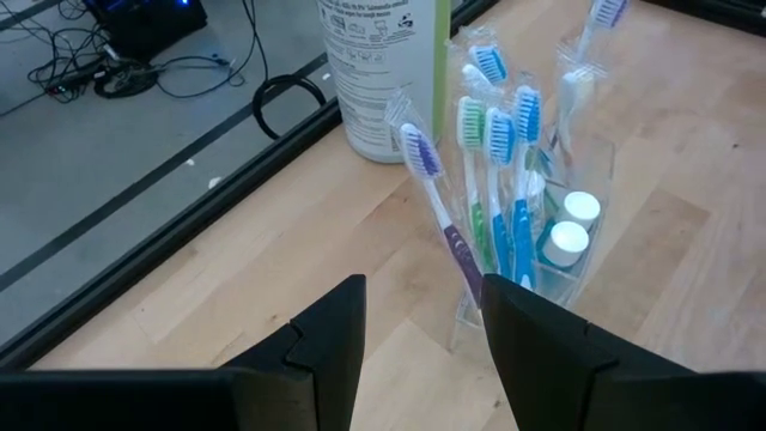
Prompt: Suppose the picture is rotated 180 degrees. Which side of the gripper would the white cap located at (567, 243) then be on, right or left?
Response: left

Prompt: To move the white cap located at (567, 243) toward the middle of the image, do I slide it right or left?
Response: left

